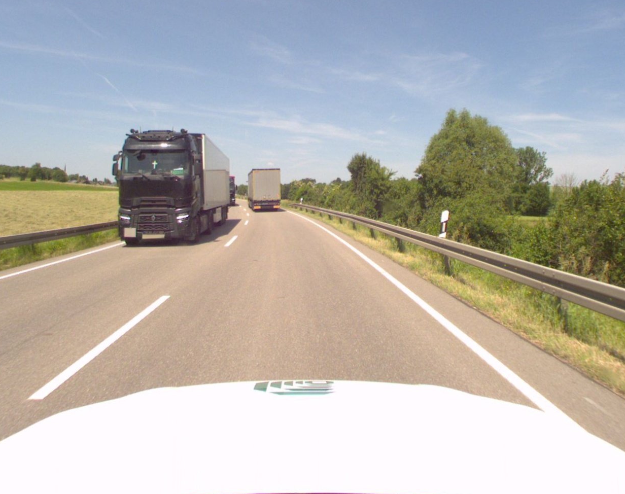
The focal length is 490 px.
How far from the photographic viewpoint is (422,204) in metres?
28.8

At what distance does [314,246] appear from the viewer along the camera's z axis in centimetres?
1513

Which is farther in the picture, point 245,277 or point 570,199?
point 570,199

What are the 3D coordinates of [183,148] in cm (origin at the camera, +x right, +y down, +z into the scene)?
(-448, -340, 1662)

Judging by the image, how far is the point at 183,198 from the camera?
16699 mm

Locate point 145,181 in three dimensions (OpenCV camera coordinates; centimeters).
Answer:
(-577, -222, 1649)

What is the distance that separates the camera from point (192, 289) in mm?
8380

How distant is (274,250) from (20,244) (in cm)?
661

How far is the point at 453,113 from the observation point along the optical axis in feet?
224

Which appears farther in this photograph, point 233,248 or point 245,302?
point 233,248

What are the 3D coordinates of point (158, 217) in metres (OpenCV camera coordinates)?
(-5.31, -1.02, 16.66)

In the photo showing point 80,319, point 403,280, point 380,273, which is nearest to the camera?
point 80,319

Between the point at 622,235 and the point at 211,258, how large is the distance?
9.11m

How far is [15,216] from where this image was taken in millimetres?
55734

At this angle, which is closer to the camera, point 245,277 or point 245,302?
point 245,302

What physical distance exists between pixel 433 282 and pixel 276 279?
2.81 m

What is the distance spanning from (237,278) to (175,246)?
7.14 meters

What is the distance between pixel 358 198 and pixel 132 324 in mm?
35041

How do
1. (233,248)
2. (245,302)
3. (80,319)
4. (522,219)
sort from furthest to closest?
(522,219)
(233,248)
(245,302)
(80,319)

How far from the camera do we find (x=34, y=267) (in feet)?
37.3

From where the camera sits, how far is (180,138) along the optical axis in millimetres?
16982

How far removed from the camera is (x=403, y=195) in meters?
33.3

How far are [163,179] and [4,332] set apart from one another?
11401 mm
